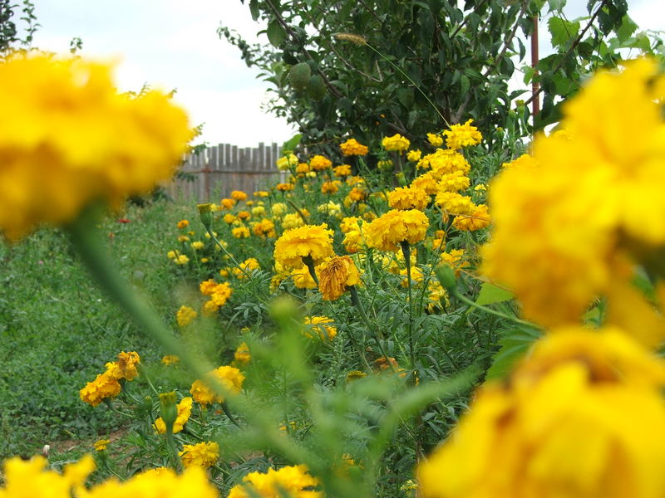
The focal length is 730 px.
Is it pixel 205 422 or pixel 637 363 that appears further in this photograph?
pixel 205 422

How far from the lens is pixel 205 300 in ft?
11.1

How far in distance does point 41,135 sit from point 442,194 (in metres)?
1.80

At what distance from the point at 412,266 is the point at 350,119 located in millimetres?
2315

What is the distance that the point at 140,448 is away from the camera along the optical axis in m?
2.14

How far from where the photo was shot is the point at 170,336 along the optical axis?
374 mm

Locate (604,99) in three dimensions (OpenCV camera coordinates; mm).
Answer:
(126, -70, 338)

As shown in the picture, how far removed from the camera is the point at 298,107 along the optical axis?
6297 mm

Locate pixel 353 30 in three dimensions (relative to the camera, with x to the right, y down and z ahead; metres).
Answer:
(0.13, -1.32, 4.39)

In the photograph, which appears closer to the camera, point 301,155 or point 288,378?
point 288,378

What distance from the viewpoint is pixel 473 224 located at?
70.8 inches

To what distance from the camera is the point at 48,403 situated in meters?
3.64

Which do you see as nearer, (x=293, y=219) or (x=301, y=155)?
(x=293, y=219)

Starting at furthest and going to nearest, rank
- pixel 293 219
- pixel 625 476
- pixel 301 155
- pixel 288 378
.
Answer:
pixel 301 155 > pixel 293 219 > pixel 288 378 > pixel 625 476

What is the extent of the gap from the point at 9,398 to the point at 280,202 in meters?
1.91

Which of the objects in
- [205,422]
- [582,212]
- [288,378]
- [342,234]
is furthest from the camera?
[342,234]

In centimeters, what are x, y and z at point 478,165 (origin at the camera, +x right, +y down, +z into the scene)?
(54, -31, 271)

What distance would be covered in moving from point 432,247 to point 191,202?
22.3 feet

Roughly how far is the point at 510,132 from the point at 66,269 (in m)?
4.72

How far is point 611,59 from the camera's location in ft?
11.3

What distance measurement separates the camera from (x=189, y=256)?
497 cm

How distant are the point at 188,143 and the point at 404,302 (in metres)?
1.48

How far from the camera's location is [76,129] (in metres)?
0.35
